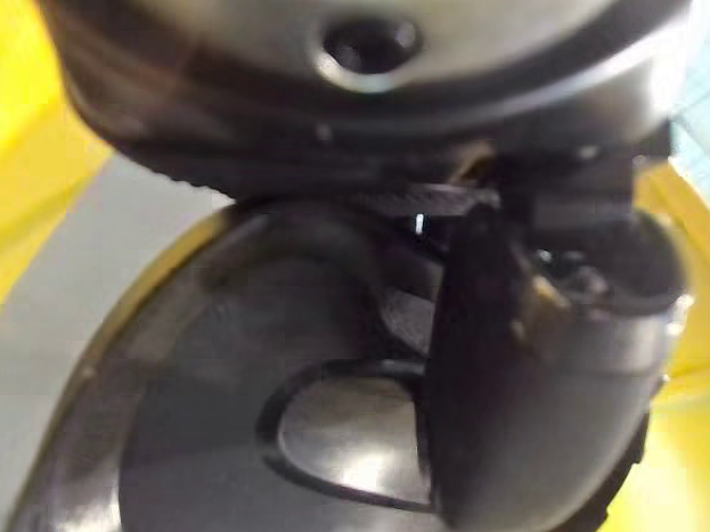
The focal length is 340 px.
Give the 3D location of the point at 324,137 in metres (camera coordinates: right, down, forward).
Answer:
(-0.004, -0.018, 0.049)

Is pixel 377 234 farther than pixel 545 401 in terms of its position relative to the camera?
Yes

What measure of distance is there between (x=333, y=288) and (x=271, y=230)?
0.02 m

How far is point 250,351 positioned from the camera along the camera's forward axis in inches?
3.15

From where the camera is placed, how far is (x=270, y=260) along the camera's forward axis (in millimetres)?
73

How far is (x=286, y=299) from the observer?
7.8 cm

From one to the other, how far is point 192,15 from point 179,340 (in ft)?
0.18

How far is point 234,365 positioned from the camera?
3.14 inches

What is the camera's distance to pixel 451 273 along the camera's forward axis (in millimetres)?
60

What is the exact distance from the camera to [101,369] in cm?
6.2

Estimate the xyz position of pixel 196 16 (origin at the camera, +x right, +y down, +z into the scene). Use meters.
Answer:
(-0.018, -0.028, 0.042)

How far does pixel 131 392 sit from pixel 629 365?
8.6cm

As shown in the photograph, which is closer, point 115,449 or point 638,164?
point 638,164

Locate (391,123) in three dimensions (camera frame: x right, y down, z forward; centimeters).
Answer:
(0.5, -1.9, 4.7)

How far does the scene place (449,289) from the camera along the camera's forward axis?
0.200 ft

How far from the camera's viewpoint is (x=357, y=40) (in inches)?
1.67

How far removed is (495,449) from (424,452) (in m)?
0.02

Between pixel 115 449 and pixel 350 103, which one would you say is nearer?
pixel 350 103

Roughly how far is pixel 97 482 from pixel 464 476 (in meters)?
0.07

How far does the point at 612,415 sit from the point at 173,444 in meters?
0.09

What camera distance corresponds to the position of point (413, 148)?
1.92 inches
